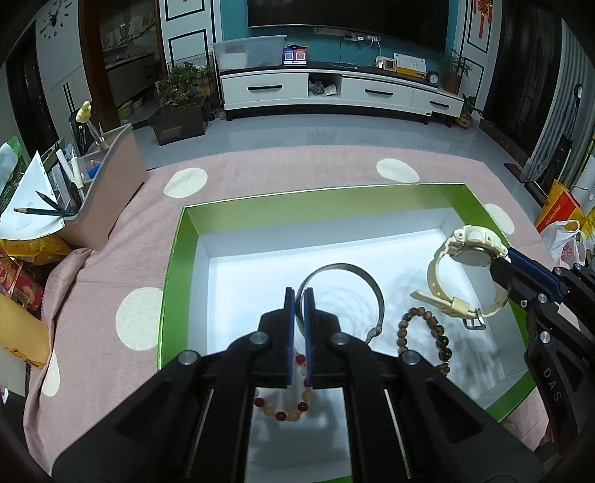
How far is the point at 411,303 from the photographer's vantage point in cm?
18.7

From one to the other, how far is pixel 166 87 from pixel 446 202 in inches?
72.22

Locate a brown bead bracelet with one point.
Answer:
(427, 330)

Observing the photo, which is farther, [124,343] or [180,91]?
[180,91]

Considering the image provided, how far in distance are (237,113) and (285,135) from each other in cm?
48.7

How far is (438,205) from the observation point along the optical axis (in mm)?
211

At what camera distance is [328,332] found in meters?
0.086

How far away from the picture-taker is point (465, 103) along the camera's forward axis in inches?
61.30

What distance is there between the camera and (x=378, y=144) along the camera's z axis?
1.289 m

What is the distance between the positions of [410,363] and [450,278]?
0.190 meters

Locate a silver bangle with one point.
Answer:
(366, 284)

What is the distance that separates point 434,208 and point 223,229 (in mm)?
215

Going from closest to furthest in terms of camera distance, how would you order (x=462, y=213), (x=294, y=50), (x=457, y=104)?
(x=462, y=213), (x=294, y=50), (x=457, y=104)

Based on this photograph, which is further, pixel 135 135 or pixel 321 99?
pixel 135 135

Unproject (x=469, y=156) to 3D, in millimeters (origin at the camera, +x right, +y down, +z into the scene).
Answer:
(1336, -609, 1320)

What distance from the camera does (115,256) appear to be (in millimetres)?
219

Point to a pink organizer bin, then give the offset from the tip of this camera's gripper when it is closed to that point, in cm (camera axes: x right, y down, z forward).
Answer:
(111,193), offset (-25.9, -9.3, 10.6)

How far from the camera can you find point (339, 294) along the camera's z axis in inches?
7.72

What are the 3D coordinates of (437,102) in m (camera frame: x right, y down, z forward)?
(1.193, -1.135, 1.427)

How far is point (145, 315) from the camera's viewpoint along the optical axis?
0.177 m

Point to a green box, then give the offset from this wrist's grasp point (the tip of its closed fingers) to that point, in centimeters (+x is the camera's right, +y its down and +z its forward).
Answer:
(174, 256), offset (-8.2, -2.1, 0.7)
